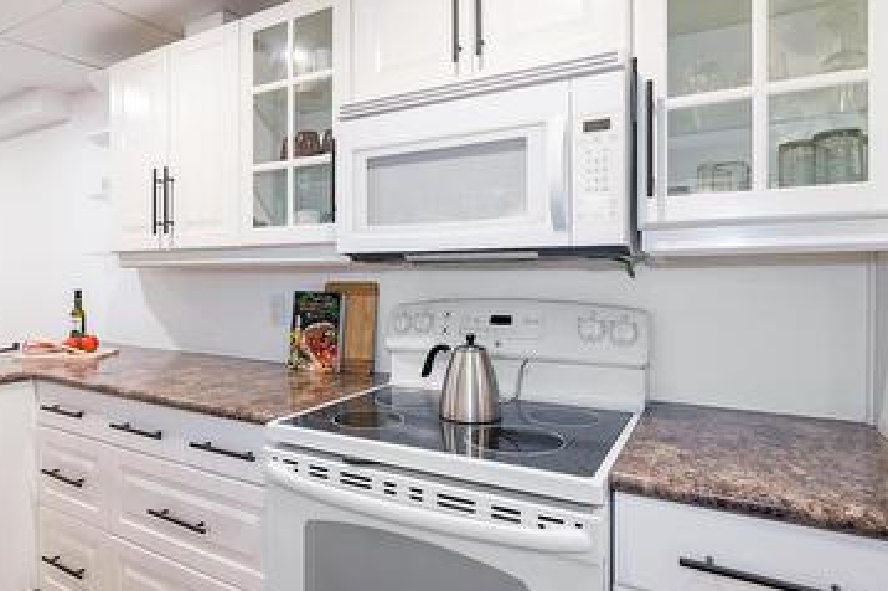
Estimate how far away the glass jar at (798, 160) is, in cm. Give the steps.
Edges: (796, 139), (796, 186)
Physical size ≈ 9.5 cm
Size in the image = 186 - 139 = 47 px
Focal length ≈ 570 px
Depth = focal length * physical size / size in the image = 570 * 9.5 / 47 = 115.2 cm
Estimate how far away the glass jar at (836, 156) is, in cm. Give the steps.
Edges: (839, 128), (839, 183)
Physical size ≈ 10.8 cm
Size in the image = 183 - 128 = 55 px
Depth = focal length * physical size / size in the image = 570 * 10.8 / 55 = 111.9 cm
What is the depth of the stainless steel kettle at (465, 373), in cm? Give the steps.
Edges: (469, 333), (469, 425)
Physical size ≈ 22.9 cm
Size in the image = 425 - 333 = 92 px
Depth = focal length * physical size / size in the image = 570 * 22.9 / 92 = 141.9 cm
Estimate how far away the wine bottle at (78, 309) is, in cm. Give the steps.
Edges: (79, 288), (78, 336)
Physical size ≈ 23.1 cm
Size in the image = sqrt((79 - 78)^2 + (336 - 288)^2) = 48 px
Depth = focal length * physical size / size in the image = 570 * 23.1 / 48 = 274.3 cm
